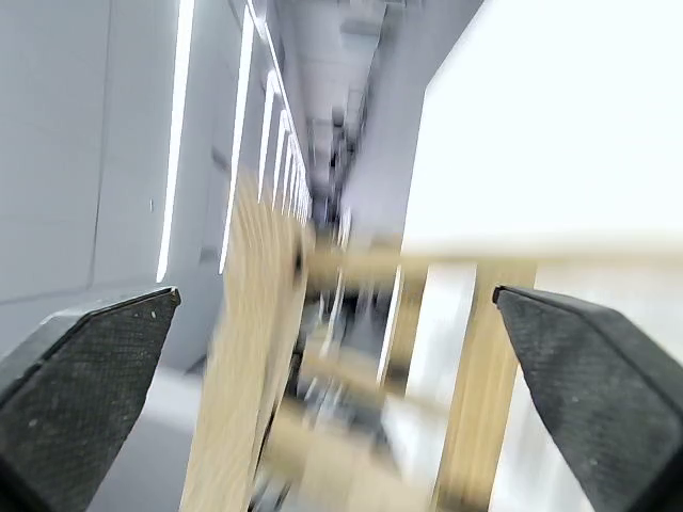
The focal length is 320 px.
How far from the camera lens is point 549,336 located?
0.074m

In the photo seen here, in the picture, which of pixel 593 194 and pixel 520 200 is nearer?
pixel 593 194

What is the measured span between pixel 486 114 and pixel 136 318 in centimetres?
57.3

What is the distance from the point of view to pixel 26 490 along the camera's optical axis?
44 millimetres

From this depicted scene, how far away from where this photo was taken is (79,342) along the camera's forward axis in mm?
61

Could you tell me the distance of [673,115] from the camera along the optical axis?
0.705 feet

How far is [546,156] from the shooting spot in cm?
34.4

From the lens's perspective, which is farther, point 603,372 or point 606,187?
point 606,187

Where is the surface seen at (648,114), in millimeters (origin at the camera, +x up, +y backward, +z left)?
(119, -235, -228)

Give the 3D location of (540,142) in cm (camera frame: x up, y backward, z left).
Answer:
(14.9, -36.2, -22.4)

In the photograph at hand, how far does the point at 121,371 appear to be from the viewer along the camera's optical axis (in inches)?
2.85

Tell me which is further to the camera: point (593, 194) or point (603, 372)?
point (593, 194)

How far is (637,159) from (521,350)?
255mm

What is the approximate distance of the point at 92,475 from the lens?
0.060 m

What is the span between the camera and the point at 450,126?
0.662 m

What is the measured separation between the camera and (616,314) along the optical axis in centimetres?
6.4

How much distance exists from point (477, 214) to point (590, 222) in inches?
8.25

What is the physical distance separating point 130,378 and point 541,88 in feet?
1.568

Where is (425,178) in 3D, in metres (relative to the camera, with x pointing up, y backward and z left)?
(0.231, -0.772, -0.205)

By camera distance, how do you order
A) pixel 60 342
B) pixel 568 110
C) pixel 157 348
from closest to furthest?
pixel 60 342 → pixel 157 348 → pixel 568 110

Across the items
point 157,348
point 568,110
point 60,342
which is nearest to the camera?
point 60,342

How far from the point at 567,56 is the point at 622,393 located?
42.6 cm
